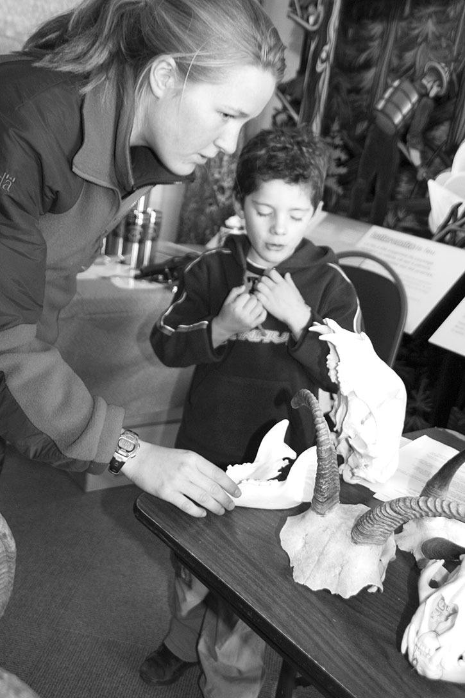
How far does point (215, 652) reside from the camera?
1.40m

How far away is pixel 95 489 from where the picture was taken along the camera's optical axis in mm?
2615

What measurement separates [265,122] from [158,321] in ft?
7.02

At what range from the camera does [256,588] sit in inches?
33.2

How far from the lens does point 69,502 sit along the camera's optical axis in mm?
2488

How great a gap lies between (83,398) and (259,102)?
57 cm

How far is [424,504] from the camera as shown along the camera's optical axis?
0.75 m

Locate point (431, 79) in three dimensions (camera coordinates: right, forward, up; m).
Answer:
(0.84, 2.63, 1.14)

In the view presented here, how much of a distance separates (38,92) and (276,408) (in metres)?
0.88

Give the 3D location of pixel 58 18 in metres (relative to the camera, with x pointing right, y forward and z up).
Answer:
(-0.30, 1.08, 0.57)

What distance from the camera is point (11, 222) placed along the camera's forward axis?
89cm

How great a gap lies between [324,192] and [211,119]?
2.19 meters

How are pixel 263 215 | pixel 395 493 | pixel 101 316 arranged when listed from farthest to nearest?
1. pixel 101 316
2. pixel 263 215
3. pixel 395 493

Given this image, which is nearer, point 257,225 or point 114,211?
point 114,211

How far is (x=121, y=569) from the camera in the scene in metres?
2.15

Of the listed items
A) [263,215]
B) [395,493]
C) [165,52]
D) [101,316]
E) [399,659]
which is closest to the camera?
[399,659]

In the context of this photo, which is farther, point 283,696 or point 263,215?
point 263,215

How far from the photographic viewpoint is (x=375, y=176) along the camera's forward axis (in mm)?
2895

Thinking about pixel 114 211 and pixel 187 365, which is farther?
pixel 187 365

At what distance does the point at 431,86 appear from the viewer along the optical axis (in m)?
2.64

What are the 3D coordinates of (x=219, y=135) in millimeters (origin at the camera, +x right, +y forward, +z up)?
(-22, 1035, 354)

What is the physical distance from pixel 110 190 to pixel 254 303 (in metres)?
0.42

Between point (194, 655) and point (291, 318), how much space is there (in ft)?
3.03
